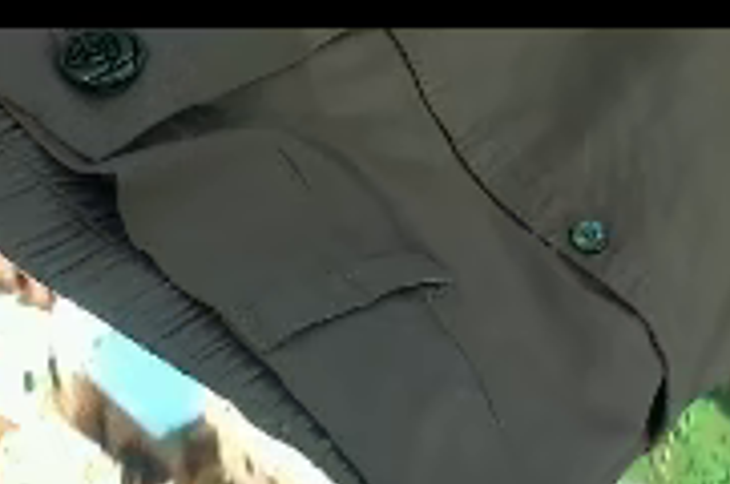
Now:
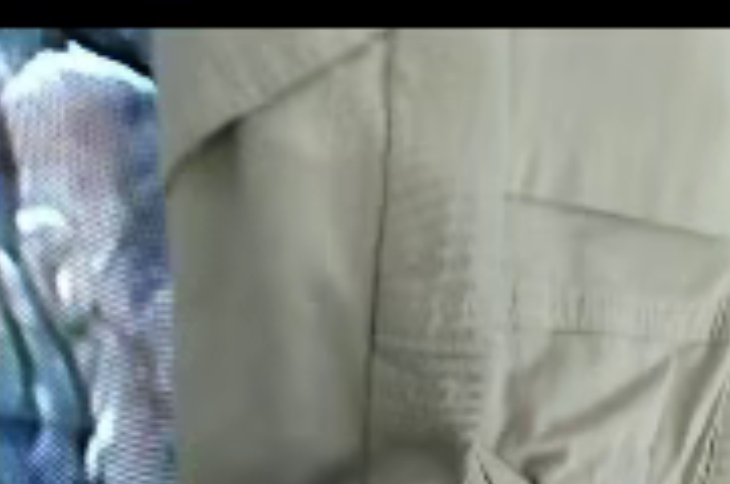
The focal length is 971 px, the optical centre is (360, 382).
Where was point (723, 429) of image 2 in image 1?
out of view
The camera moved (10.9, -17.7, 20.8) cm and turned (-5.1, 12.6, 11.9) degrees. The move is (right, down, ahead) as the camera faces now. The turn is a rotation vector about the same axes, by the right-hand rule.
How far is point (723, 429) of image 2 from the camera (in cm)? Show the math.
Same point in image 1: out of view, so can't triangulate
Depth by eye ≈ 27.4 cm
